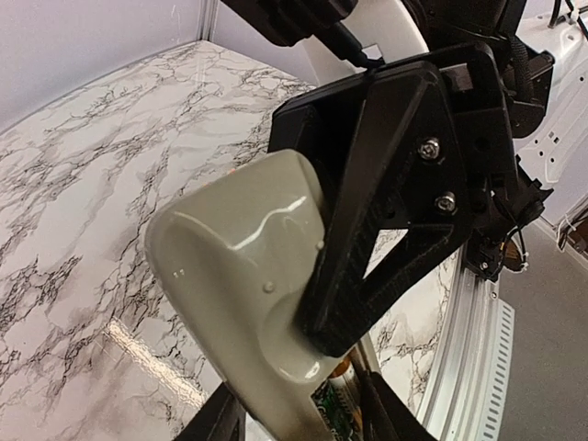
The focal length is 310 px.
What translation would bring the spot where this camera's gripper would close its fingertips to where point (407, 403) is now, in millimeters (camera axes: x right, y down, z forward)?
(109, 128, 176)

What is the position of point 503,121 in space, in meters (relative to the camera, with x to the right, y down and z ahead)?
(0.069, -0.035, 0.085)

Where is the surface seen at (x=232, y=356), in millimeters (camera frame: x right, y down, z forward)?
(-15, 29, 65)

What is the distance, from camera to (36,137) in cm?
34.8

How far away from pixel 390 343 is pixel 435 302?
0.305 feet

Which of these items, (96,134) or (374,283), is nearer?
(374,283)

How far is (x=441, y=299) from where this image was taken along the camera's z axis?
36.3 cm

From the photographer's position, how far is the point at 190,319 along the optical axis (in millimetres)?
61

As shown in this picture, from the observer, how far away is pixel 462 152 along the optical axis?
0.099 metres

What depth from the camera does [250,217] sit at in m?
0.063

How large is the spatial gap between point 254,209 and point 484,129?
0.271ft

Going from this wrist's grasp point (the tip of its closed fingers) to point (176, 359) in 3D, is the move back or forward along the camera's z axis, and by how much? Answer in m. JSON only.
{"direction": "forward", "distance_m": 0.152}

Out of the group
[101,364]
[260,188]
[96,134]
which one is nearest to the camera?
[260,188]

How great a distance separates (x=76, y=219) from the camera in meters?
0.296

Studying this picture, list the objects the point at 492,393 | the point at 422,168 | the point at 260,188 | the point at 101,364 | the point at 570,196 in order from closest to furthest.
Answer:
the point at 260,188 < the point at 422,168 < the point at 101,364 < the point at 492,393 < the point at 570,196

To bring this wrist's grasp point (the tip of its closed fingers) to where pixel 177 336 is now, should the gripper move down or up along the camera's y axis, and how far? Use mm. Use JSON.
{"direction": "down", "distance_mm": 48}

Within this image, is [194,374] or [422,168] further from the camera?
[194,374]

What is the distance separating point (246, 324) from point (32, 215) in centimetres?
38.0

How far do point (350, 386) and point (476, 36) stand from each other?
0.552ft

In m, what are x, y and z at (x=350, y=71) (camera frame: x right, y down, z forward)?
(0.021, -0.063, 0.114)

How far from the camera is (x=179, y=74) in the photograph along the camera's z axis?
1.738 ft

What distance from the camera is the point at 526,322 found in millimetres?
375

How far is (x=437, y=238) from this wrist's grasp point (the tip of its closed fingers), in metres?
0.067

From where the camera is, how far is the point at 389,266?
0.089m

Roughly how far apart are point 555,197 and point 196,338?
779 mm

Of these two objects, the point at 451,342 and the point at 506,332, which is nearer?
the point at 451,342
